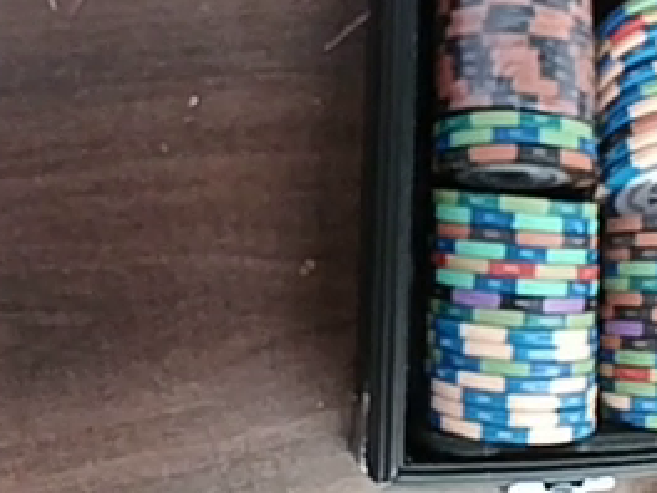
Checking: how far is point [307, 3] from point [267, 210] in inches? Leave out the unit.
2.2
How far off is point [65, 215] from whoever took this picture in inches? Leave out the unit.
7.7
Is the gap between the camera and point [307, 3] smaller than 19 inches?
yes
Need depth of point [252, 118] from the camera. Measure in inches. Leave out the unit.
8.2
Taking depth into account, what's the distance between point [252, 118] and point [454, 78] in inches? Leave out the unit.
2.1
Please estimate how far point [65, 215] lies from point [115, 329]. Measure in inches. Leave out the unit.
1.2
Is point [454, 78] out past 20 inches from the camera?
no
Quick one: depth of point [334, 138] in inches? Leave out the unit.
8.3
